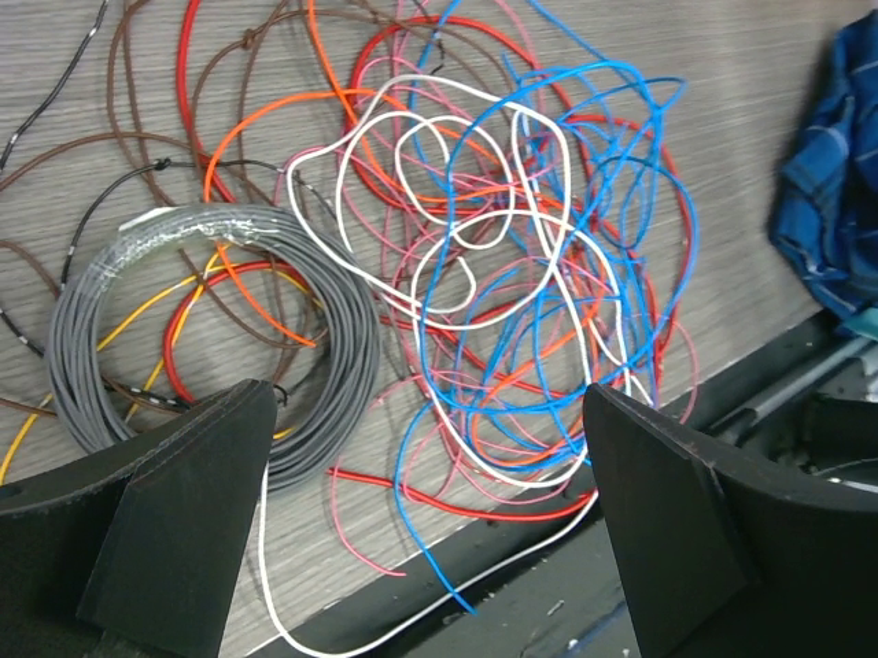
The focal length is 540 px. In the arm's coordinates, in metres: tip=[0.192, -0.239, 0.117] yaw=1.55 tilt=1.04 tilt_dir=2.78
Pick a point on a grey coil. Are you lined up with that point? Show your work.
Grey coil: at (299, 455)
Where the gripper would land if it went straight down: (322, 388)
Gap right in the picture ≈ -0.009 m
Gap up in the picture ≈ -0.027 m
Picture right, in the arm's axes = (cos(yaw), sin(yaw)) = (cos(1.55), sin(1.55)) = (0.021, 1.000)
Picture up, in the arm's axes = (-sin(yaw), cos(yaw)) = (-1.000, 0.021)
Move = gap right × picture right + gap up × picture up = -0.009 × (0.021, 1.000) + (-0.027) × (-1.000, 0.021) = (0.027, -0.010) m
Target = tip + move = (0.192, -0.239) + (0.027, -0.010) = (0.219, -0.249) m
Distance to move = √(0.027² + (-0.010)²) = 0.029 m
Lined up (within 0.02 m)? 0.029 ≥ 0.02, so no
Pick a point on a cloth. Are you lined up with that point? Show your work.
Cloth: at (825, 226)
Where the gripper would land if it went straight down: (322, 388)
Gap right in the picture ≈ 0.400 m
Gap up in the picture ≈ 0.120 m
Picture right, in the arm's axes = (cos(yaw), sin(yaw)) = (cos(1.55), sin(1.55)) = (0.021, 1.000)
Picture up, in the arm's axes = (-sin(yaw), cos(yaw)) = (-1.000, 0.021)
Move = gap right × picture right + gap up × picture up = 0.400 × (0.021, 1.000) + 0.120 × (-1.000, 0.021) = (-0.112, 0.403) m
Target = tip + move = (0.192, -0.239) + (-0.112, 0.403) = (0.080, 0.164) m
Distance to move = √((-0.112)² + 0.403²) = 0.418 m
Lined up (within 0.02 m)? 0.418 ≥ 0.02, so no
